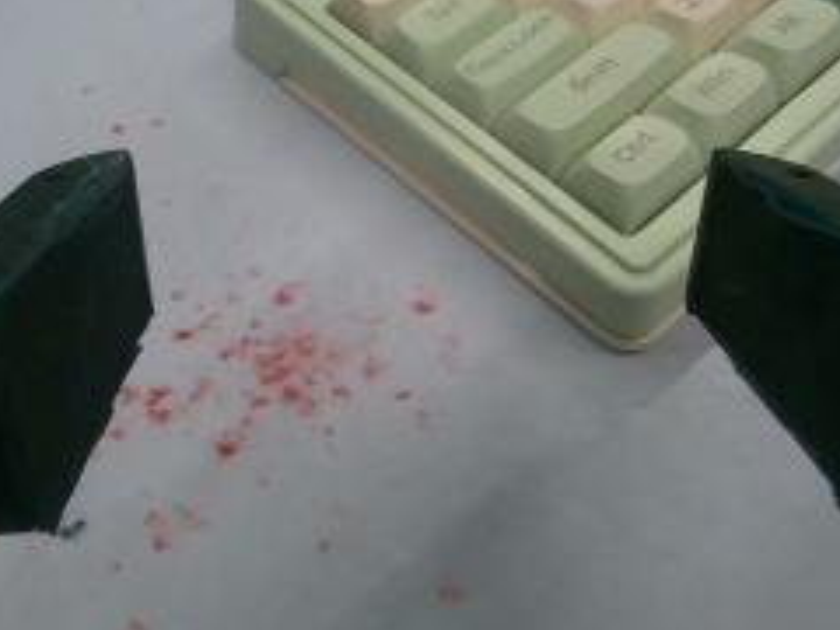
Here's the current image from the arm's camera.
For the Ctrl key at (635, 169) to reach the keyboard at (596, 1), which vertical direction in the image does it need to move?

up

Does the Ctrl key stay within the width that fits between gripper fingers opened to 1 centimetre? Return a boolean.

false

camera fixed. does the Ctrl key move left or right to get centred horizontally?

left

Which way, right or left, should the keyboard at (596, 1) be shifted to be centred horizontally in the image?

left

